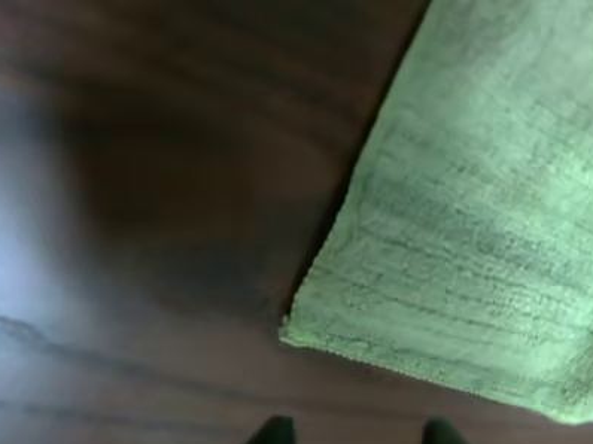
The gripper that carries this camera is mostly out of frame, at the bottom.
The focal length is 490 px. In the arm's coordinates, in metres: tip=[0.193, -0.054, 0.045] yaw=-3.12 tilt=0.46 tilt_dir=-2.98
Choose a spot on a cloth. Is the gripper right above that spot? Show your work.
Cloth: pixel (583, 210)
Spot straight below the gripper: (261, 312)
Offset right in the picture: about 0.128 m
Offset up in the picture: about 0.017 m
Picture right, in the arm's axes = (cos(yaw), sin(yaw)) = (cos(-3.12), sin(-3.12)) = (-1.000, -0.022)
Picture up, in the arm's axes = (-sin(yaw), cos(yaw)) = (0.022, -1.000)
Move = offset right * picture right + offset up * picture up = 0.128 * (-1.000, -0.022) + 0.017 * (0.022, -1.000) = (-0.128, -0.020) m
Target = tip + move = (0.193, -0.054) + (-0.128, -0.020) = (0.065, -0.074) m
Distance to move = sqrt((-0.128)^2 + (-0.020)^2) = 0.130 m
Lined up (within 0.02 m)? 0.130 >= 0.02, so no
